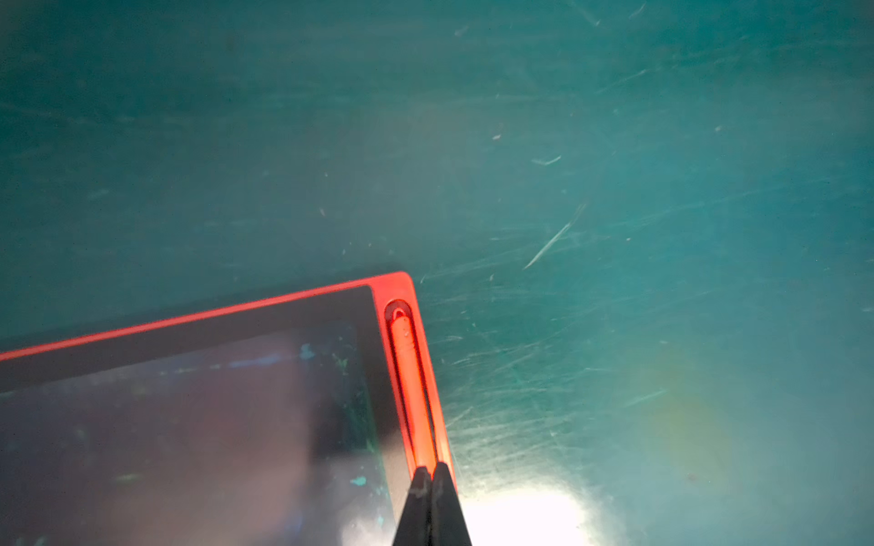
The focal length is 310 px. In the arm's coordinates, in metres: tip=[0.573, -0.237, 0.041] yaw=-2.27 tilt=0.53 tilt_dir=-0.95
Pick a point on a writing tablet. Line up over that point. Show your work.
Writing tablet: at (395, 285)
Where the gripper would land: (425, 447)
Error right in the picture ≈ -0.011 m
Error up in the picture ≈ 0.055 m
Picture right, in the arm's axes = (cos(yaw), sin(yaw)) = (cos(-2.27), sin(-2.27)) = (-0.644, -0.765)
Picture up, in the arm's axes = (-sin(yaw), cos(yaw)) = (0.765, -0.644)
Move = error right × picture right + error up × picture up = -0.011 × (-0.644, -0.765) + 0.055 × (0.765, -0.644) = (0.049, -0.027) m
New position = tip + move = (0.573, -0.237) + (0.049, -0.027) = (0.622, -0.264) m
Length of the move = √(0.049² + (-0.027)²) = 0.056 m
Lined up already (within 0.02 m)? 0.056 ≥ 0.02, so no
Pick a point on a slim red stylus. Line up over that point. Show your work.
Slim red stylus: at (410, 378)
Where the gripper would land: (425, 447)
Error right in the picture ≈ -0.006 m
Error up in the picture ≈ 0.024 m
Picture right, in the arm's axes = (cos(yaw), sin(yaw)) = (cos(-2.27), sin(-2.27)) = (-0.644, -0.765)
Picture up, in the arm's axes = (-sin(yaw), cos(yaw)) = (0.765, -0.644)
Move = error right × picture right + error up × picture up = -0.006 × (-0.644, -0.765) + 0.024 × (0.765, -0.644) = (0.022, -0.011) m
New position = tip + move = (0.573, -0.237) + (0.022, -0.011) = (0.595, -0.248) m
Length of the move = √(0.022² + (-0.011)²) = 0.025 m
Lined up already (within 0.02 m)? 0.025 ≥ 0.02, so no
